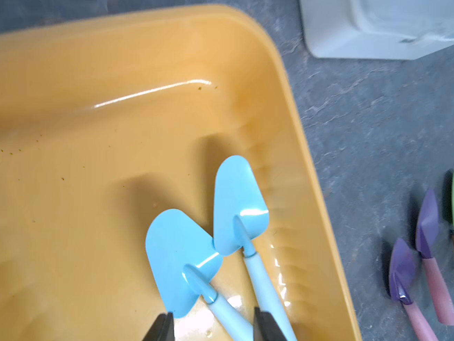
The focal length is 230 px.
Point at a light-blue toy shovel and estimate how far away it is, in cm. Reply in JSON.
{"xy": [240, 208], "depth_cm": 24.3}
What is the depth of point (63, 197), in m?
0.181
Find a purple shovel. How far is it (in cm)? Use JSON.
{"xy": [427, 219], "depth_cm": 40.3}
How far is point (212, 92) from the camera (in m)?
0.231
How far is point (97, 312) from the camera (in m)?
0.190
